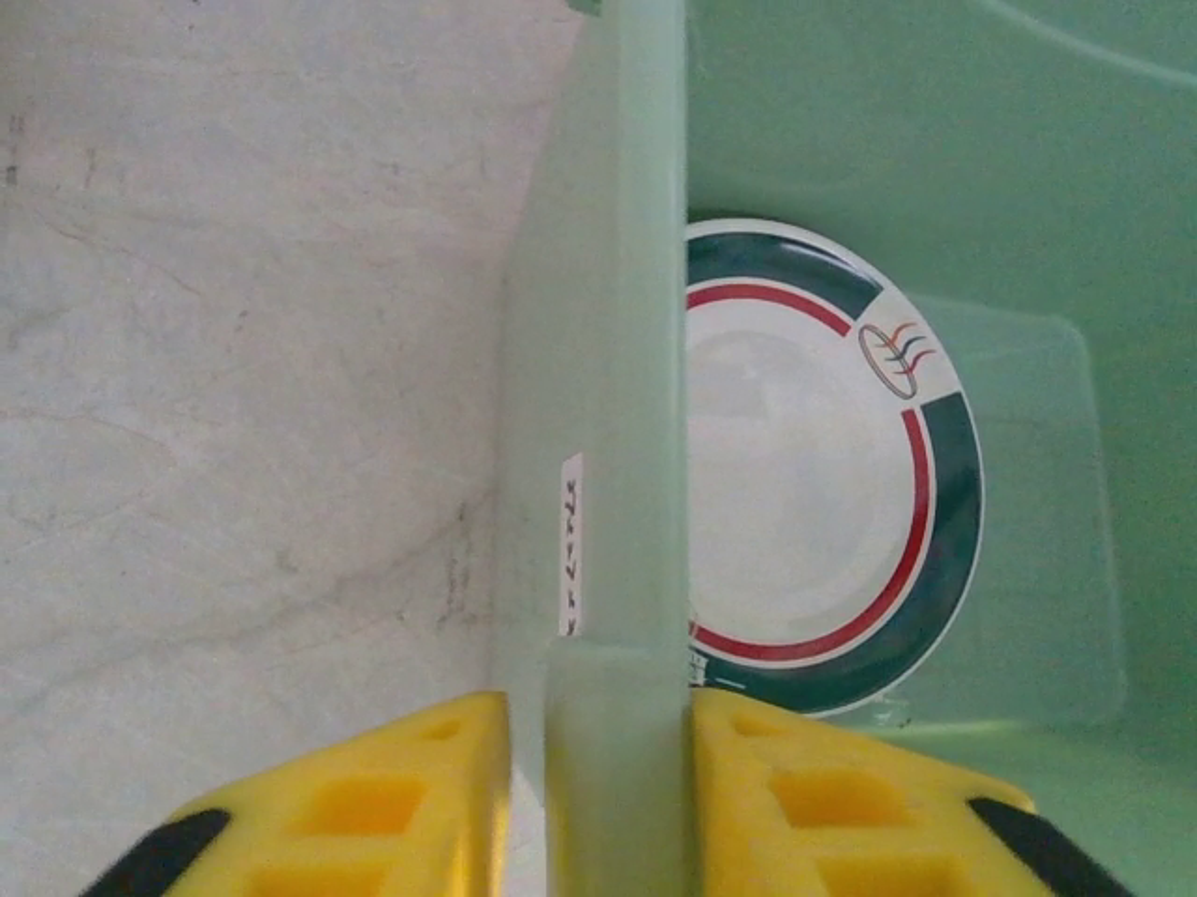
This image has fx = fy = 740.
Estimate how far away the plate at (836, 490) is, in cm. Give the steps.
Real span ≈ 17.4 cm
Edge pixels: (832, 244), (838, 709)
Span in pixels = sqrt((838 - 832)^2 + (709 - 244)^2) = 465 px
Depth = focal length * real span / span in pixels = 740 * 17.4 / 465 = 27.7 cm
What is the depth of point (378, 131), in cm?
28.4
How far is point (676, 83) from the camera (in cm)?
9.7
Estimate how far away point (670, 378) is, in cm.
8.9
